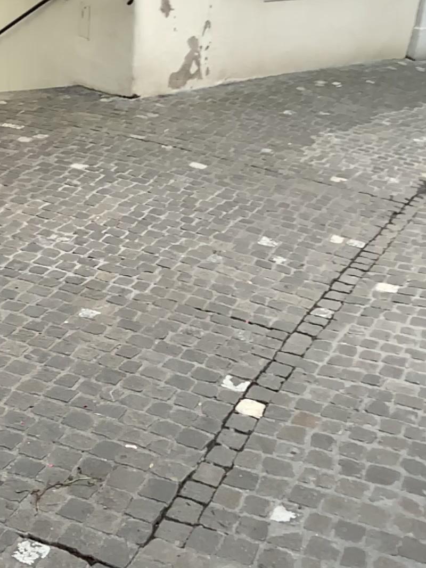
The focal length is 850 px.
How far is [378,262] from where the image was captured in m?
4.61

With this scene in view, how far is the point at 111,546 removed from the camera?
2.31m

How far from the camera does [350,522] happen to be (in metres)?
2.52

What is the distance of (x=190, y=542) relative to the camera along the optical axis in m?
2.37

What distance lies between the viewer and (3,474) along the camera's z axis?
8.31 ft

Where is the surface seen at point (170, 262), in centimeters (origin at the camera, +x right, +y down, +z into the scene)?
(-21, -11, 431)

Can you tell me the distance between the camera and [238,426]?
2.99 m

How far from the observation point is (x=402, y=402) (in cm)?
325

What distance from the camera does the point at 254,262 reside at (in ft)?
14.6

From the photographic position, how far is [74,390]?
3.06 m
